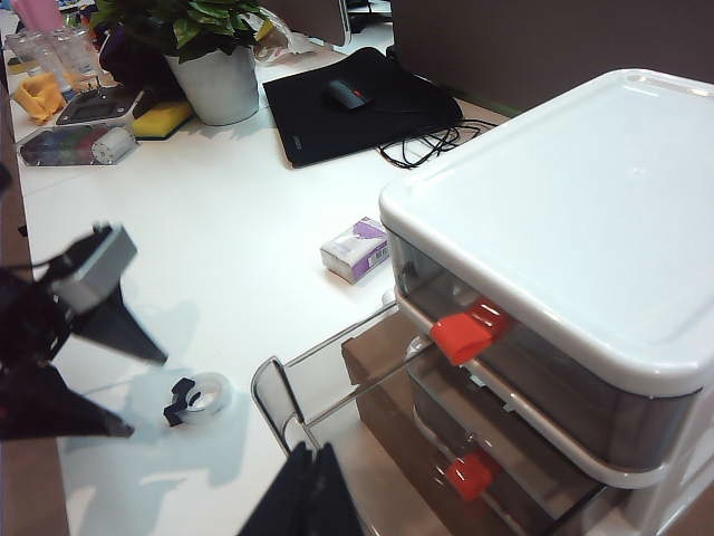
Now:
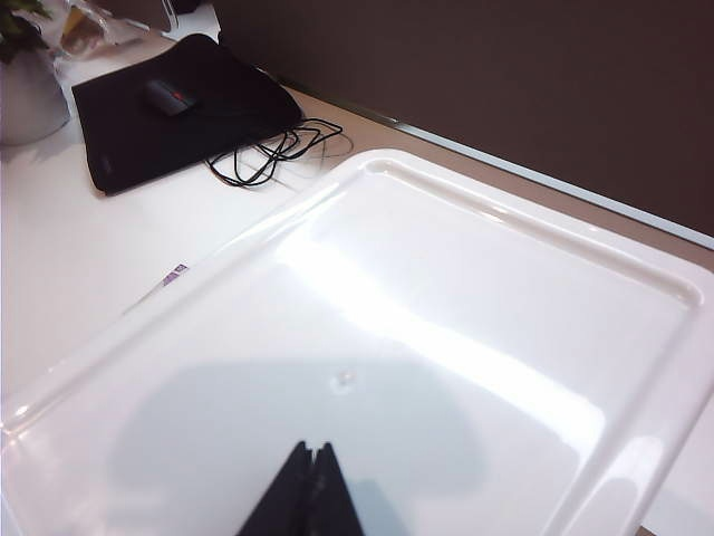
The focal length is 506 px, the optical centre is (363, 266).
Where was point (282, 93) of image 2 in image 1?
[445, 96]
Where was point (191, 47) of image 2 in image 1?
[364, 57]
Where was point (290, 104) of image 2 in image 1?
[453, 106]
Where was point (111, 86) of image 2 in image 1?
[295, 85]
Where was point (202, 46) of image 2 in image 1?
[374, 57]
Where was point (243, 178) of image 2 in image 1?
[410, 161]
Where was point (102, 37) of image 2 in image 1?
[286, 46]
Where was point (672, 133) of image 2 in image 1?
out of view
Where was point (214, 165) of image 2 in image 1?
[385, 151]
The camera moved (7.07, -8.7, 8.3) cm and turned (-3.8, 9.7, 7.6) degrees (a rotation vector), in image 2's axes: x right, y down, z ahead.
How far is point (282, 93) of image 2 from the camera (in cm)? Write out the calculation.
Match in image 1: (445, 96)
Lens distortion: small
With the camera's turn undone = (445, 96) rotated by (3.8, -9.7, -7.6) degrees = (334, 56)
Parallax in x = 334 − 282 = 52 px
Pixels from centre = 334 − 363 = -29 px
Depth = (focal length × move right − pixels from centre × move ahead) ÷ parallax = (506 × 7.07 − (-29) × 8.3) ÷ 52 = (3577.42 − (-240.7)) ÷ 52 = 3818.12 ÷ 52 = 73.4 cm
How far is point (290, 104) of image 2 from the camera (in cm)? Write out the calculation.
Match in image 1: (453, 106)
Lens distortion: small
With the camera's turn undone = (453, 106) rotated by (3.8, -9.7, -7.6) degrees = (343, 65)
Parallax in x = 343 − 290 = 53 px
Pixels from centre = 343 − 363 = -20 px
Depth = (focal length × move right − pixels from centre × move ahead) ÷ parallax = (506 × 7.07 − (-20) × 8.3) ÷ 53 = (3577.42 − (-166)) ÷ 53 = 3743.42 ÷ 53 = 70.6 cm
